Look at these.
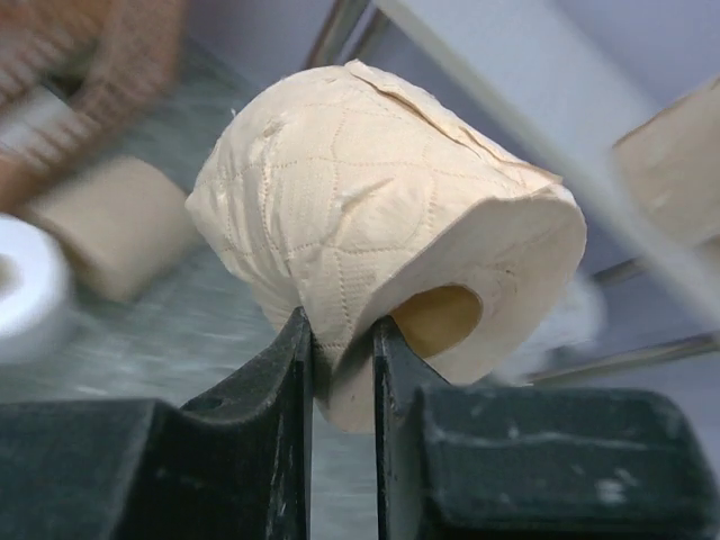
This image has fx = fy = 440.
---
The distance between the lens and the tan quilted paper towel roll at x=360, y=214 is 116mm.
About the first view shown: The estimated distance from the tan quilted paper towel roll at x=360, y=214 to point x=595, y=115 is 375mm.
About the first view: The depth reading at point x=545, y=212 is 130mm.
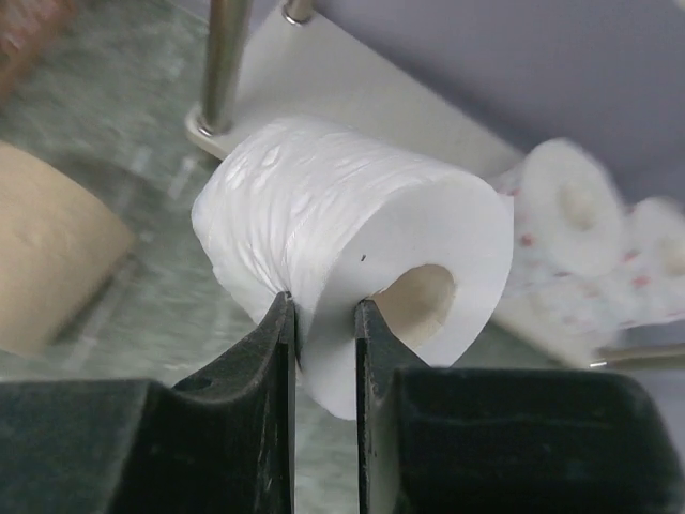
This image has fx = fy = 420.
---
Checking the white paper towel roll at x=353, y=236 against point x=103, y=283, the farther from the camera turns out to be point x=103, y=283.
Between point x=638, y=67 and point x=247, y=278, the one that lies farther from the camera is point x=638, y=67.
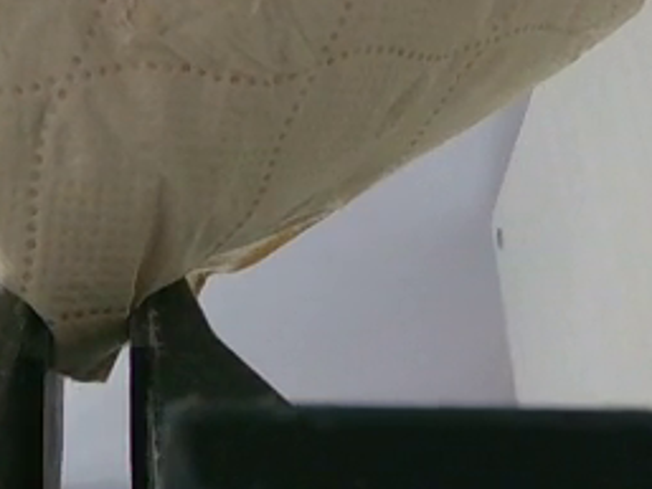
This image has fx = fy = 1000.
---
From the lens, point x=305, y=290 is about 701mm away.
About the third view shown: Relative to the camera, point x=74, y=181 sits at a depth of 104mm.
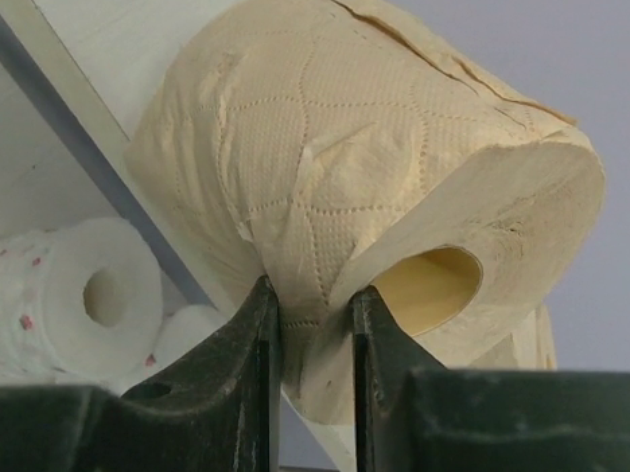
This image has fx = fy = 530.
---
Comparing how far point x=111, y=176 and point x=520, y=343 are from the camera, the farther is point x=111, y=176.
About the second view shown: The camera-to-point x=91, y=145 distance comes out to 379mm.
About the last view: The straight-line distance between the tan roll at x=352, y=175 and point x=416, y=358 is 42mm.
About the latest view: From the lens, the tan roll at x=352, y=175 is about 112mm away.
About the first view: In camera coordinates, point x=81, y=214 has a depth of 391mm.
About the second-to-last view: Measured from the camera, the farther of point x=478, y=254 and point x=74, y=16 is point x=478, y=254.
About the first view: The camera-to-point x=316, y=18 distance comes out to 566mm.
